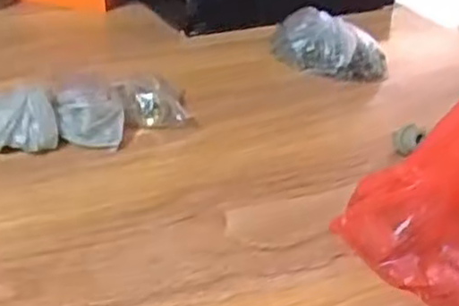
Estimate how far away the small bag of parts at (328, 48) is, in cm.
71.9
